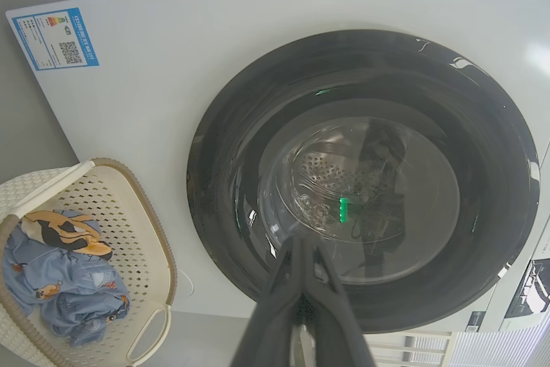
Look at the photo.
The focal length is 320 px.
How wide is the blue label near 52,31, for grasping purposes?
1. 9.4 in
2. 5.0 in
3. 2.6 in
3.
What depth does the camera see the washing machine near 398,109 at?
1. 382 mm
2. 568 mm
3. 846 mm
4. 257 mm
1.
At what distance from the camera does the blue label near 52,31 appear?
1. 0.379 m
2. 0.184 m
1.
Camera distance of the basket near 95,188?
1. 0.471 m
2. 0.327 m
1.
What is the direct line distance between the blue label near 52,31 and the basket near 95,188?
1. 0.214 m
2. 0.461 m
1.
